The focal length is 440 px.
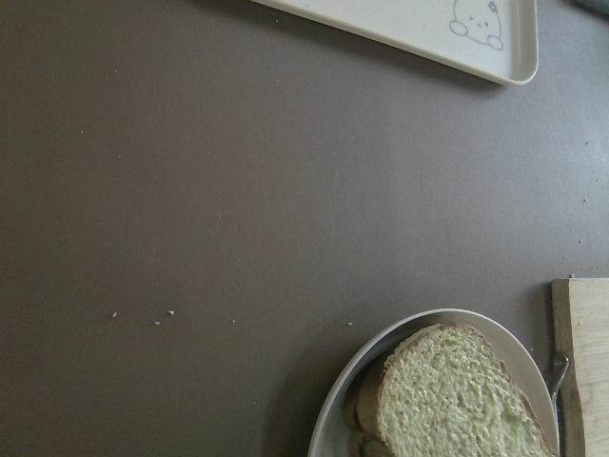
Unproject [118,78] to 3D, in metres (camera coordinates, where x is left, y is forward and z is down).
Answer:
(0.103, 0.244, -0.084)

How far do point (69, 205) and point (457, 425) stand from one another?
0.793 feet

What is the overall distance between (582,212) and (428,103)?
189 millimetres

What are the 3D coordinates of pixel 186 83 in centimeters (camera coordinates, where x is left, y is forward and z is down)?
(7.0, 26.0, -8.7)

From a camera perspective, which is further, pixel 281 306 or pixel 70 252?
pixel 281 306

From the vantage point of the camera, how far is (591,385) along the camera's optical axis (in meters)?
0.352

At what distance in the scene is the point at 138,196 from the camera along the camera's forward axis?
0.240 metres

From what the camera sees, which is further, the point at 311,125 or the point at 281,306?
the point at 311,125

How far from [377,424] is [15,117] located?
9.53 inches

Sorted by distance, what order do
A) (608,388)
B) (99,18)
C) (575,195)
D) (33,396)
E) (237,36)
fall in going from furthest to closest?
(575,195) > (608,388) > (237,36) > (99,18) > (33,396)

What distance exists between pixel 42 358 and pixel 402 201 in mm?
236

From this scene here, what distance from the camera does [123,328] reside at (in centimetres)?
22.9

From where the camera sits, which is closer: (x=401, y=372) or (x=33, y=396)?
(x=33, y=396)

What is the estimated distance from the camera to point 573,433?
1.140 ft

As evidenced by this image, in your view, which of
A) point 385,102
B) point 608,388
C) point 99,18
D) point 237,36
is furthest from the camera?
point 608,388

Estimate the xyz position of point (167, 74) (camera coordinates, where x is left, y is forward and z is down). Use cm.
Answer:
(7.9, 25.5, -9.0)

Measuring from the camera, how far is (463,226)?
338 millimetres

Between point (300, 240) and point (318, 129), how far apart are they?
76 millimetres

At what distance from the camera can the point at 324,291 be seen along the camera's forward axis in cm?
28.1

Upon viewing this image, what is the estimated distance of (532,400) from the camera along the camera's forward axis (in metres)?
0.319

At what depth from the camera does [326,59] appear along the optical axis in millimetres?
304

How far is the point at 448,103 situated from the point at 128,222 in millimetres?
254

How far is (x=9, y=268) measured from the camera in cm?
21.1
